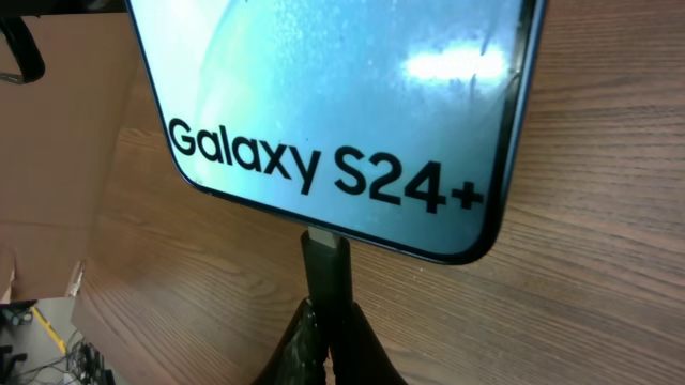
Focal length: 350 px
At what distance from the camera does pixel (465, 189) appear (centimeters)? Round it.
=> 5 cm.
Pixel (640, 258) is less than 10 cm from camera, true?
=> No.
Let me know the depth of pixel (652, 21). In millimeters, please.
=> 279 mm.
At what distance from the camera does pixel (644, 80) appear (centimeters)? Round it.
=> 27 cm.
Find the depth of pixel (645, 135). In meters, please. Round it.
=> 0.27 m.
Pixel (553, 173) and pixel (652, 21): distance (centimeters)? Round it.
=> 14 cm.
